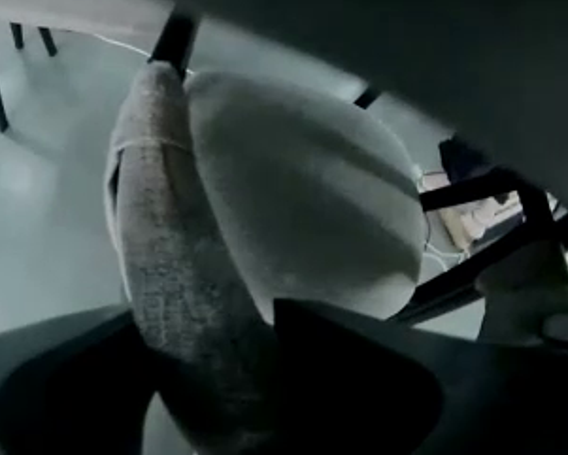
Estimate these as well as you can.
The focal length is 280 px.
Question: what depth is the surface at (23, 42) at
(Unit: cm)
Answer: 57.2 centimetres.

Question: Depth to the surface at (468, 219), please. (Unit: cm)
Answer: 144.8 centimetres.

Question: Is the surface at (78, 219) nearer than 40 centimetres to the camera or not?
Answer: No.

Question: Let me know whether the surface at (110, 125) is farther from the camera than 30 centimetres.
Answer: Yes.

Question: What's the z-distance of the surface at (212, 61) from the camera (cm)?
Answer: 95.9 centimetres.

